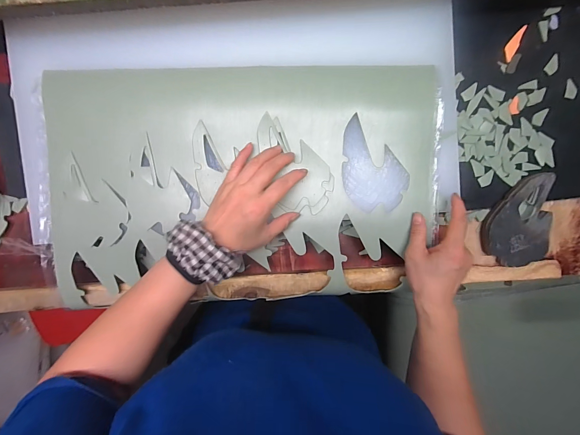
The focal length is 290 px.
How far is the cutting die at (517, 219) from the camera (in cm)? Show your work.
Edge pixels: (522, 178), (522, 266)
Physical span ≈ 12.6 cm
Apparent span = 266 - 178 = 88 px
Depth = focal length × physical span / apparent span = 290 × 12.6 / 88 = 41.5 cm
